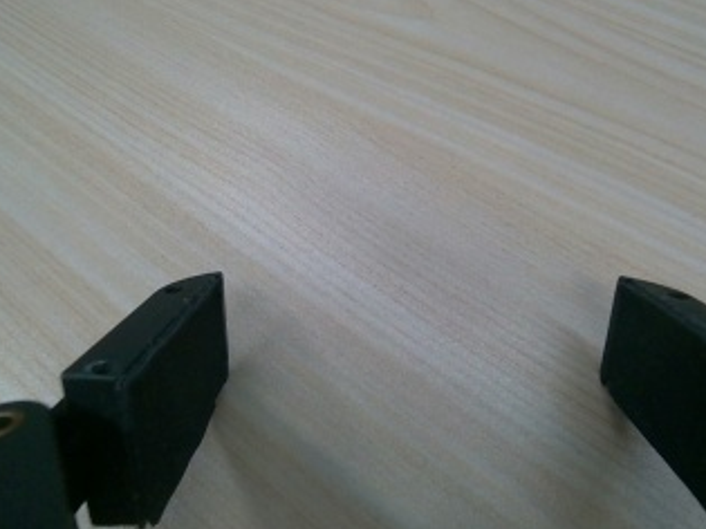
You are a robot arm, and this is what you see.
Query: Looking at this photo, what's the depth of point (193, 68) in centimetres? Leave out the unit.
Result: 15.2
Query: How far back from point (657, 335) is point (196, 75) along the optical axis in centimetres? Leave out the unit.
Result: 7.5
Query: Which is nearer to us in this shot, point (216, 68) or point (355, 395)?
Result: point (355, 395)
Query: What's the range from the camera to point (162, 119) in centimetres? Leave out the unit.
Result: 14.1
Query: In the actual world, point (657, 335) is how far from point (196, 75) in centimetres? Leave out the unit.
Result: 14.0
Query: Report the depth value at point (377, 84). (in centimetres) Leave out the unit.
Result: 14.6
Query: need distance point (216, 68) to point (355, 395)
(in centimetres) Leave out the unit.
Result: 10.9
